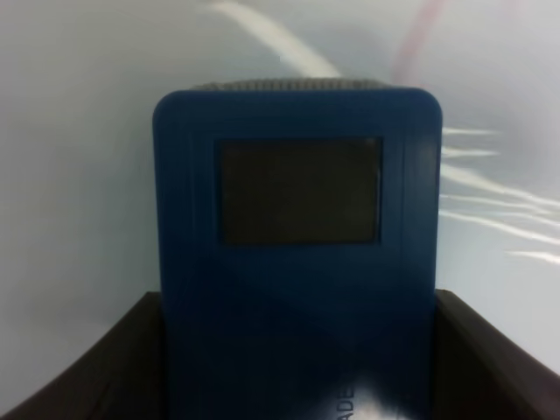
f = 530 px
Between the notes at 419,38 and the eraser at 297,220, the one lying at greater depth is the notes.
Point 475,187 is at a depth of 13.4cm.
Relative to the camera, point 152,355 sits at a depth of 10.9cm.
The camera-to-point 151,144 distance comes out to 12.9cm.
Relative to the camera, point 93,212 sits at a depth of 13.2cm.
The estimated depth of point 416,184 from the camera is 10.6cm.
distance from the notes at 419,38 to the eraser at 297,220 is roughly 5.6cm
